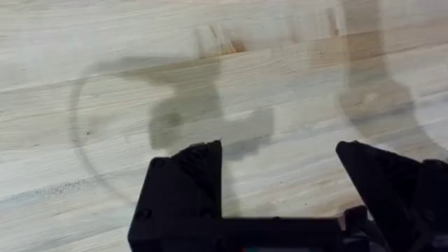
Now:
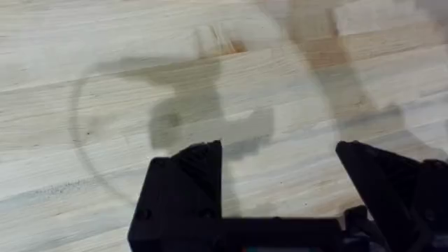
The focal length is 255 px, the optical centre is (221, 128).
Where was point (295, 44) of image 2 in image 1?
[294, 44]
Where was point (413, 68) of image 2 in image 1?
[413, 68]
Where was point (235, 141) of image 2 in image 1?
[235, 141]
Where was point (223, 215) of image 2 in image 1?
[223, 215]
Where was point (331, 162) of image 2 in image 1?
[331, 162]
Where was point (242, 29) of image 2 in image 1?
[242, 28]
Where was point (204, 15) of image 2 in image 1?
[203, 15]
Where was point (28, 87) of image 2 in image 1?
[28, 87]
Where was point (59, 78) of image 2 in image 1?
[59, 77]
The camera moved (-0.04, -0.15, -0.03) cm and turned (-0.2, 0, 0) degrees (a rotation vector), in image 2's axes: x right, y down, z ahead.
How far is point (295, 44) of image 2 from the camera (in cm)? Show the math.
Match in image 1: (294, 44)
Lens distortion: small
Without the rotation = (294, 44) rotated by (0.2, 0, 0) degrees = (294, 43)
Shift in x = 294 - 295 = -1 px, too small to triangulate
Depth by eye ≈ 41.1 cm
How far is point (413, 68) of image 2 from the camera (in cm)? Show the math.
Match in image 1: (413, 68)
Lens distortion: small
Without the rotation = (413, 68) rotated by (0.2, 0, 0) degrees = (413, 67)
Shift in y = 67 - 68 = -1 px, too small to triangulate
Depth by eye ≈ 47.1 cm
